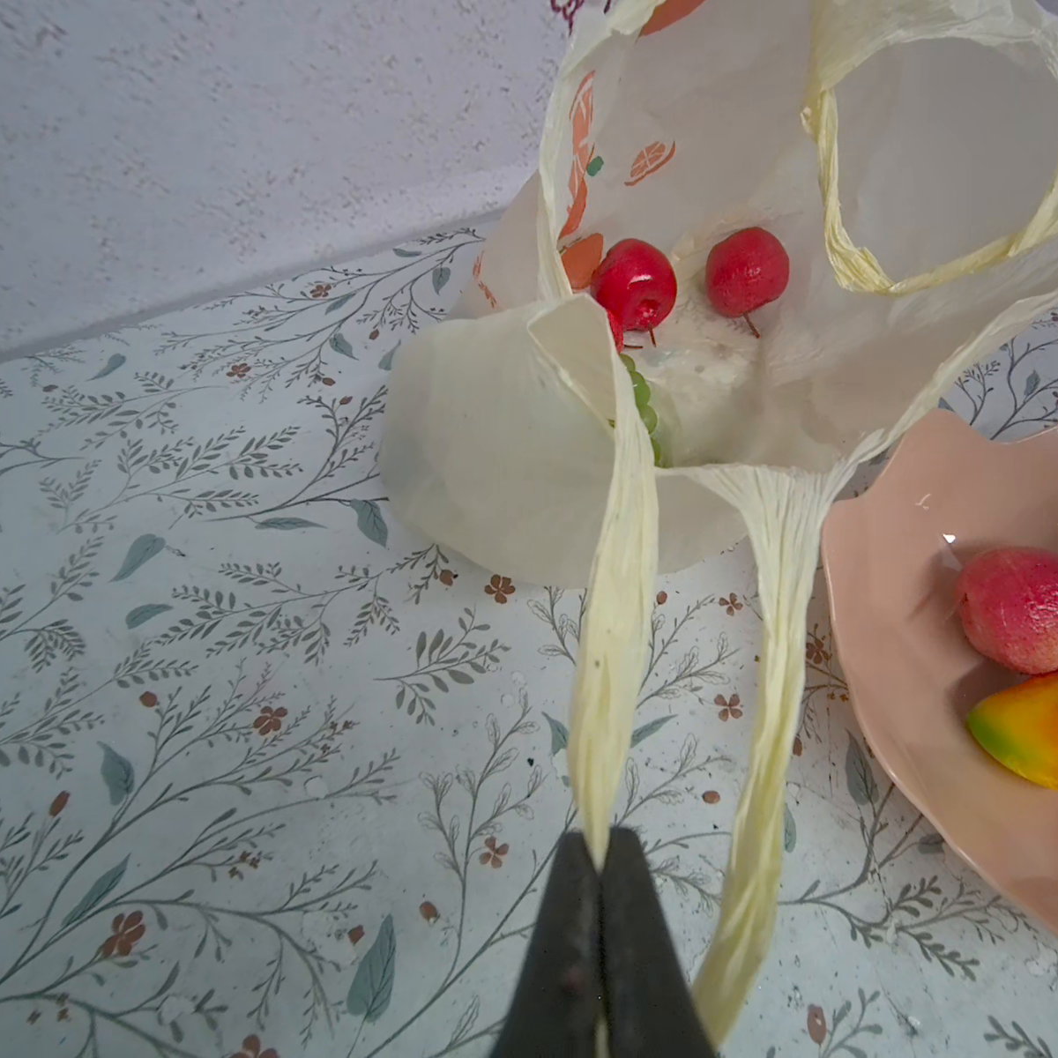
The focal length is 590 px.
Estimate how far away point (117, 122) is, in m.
0.385
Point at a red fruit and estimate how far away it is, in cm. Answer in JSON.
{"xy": [633, 284], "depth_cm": 39.5}
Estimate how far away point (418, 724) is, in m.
0.288
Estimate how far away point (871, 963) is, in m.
0.240
